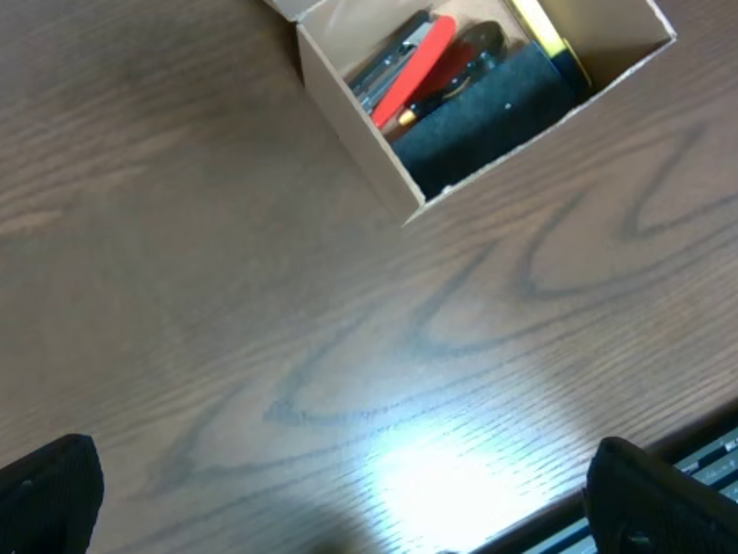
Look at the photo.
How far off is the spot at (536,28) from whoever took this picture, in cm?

40.5 centimetres.

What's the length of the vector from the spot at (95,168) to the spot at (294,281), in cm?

17.8 centimetres.

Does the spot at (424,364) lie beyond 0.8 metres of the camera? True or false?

False.

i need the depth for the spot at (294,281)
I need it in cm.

40.6 centimetres.

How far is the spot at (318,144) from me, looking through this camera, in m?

0.413 metres.

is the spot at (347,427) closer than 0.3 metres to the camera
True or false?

False.

